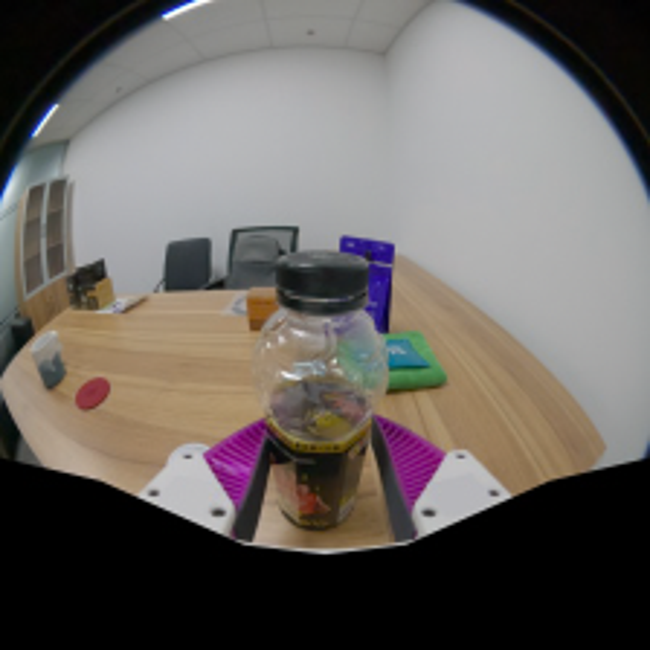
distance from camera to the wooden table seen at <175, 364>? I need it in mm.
401 mm.
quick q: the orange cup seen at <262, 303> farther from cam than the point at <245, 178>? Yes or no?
No.
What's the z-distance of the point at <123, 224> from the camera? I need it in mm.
1549 mm.
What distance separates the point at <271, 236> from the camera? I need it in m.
1.30 m.
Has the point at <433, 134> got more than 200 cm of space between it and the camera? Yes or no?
No.
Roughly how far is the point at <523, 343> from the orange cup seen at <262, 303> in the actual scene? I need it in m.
0.67 m.
